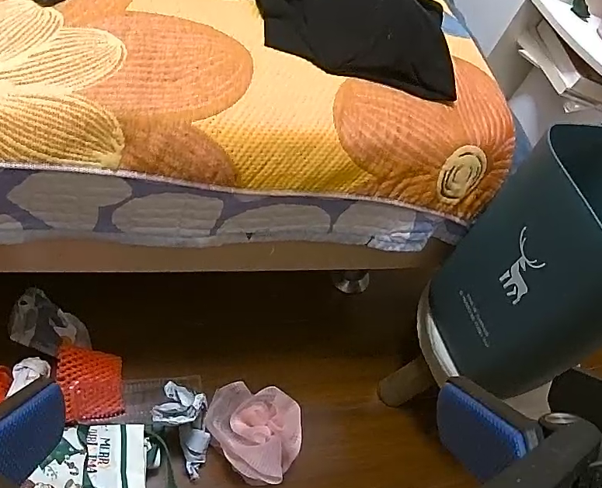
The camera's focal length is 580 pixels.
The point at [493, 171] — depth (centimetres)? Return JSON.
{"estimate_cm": 64.3}
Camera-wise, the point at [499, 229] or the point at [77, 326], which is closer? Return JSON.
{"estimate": "point at [499, 229]"}
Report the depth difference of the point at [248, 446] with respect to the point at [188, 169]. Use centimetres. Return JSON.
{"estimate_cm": 16.3}
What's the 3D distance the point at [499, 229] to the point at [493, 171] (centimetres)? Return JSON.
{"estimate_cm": 7.8}
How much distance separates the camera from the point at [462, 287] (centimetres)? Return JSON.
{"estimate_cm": 66.8}
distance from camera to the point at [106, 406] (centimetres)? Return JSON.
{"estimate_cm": 65.6}
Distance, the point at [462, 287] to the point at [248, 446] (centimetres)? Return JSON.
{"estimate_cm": 31.2}
